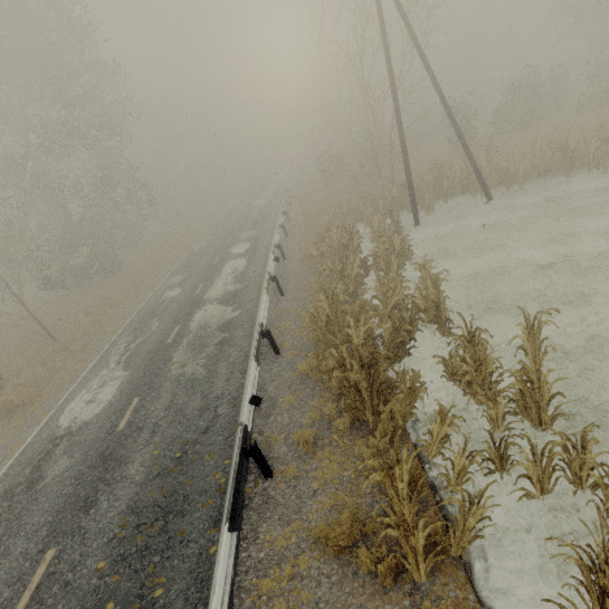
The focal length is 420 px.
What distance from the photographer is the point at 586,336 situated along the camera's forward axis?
30.5 feet

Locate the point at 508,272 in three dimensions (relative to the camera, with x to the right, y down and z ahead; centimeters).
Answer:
(690, -109, 1343)

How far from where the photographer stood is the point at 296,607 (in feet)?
18.5

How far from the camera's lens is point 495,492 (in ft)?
22.0

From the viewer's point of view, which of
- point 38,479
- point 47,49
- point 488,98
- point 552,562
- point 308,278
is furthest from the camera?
point 488,98

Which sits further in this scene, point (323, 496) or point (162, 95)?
point (162, 95)

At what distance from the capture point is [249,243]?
27.6 metres

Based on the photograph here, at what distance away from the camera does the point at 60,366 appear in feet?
62.3

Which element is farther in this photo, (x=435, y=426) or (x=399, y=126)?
(x=399, y=126)

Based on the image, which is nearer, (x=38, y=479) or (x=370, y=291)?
(x=38, y=479)

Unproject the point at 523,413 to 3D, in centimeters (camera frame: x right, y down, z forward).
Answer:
(404, 201, 714)

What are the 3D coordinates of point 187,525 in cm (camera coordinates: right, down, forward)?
(-212, 409, 772)

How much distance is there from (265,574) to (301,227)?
914 inches

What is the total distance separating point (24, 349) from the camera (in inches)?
923

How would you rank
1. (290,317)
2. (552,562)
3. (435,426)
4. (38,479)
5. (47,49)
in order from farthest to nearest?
(47,49) > (290,317) > (38,479) > (435,426) > (552,562)

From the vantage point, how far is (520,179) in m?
19.6

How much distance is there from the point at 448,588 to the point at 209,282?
746 inches

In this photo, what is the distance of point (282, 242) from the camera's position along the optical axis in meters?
25.9

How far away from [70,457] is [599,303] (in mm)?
14483

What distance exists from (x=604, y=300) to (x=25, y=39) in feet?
106

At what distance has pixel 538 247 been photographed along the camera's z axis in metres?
14.2
